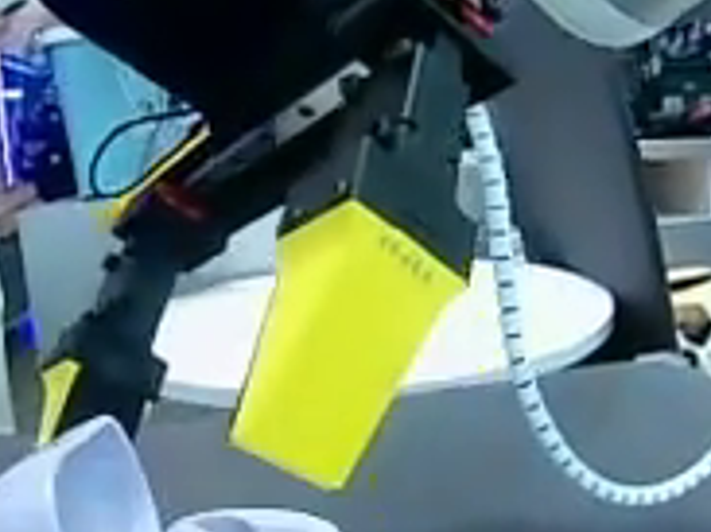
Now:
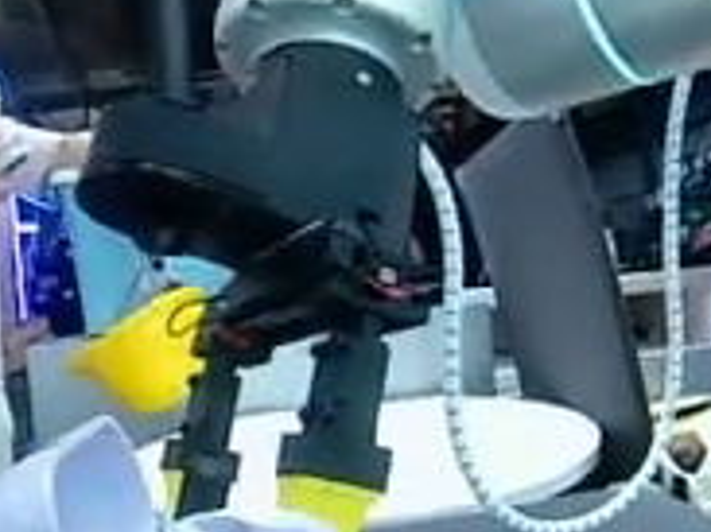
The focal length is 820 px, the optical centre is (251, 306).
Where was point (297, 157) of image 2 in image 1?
moved
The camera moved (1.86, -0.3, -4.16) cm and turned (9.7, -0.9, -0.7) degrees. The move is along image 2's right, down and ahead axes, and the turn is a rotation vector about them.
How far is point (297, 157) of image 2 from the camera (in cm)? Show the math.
In image 1: it moved, so can't triangulate
Estimated depth ≈ 26.9 cm
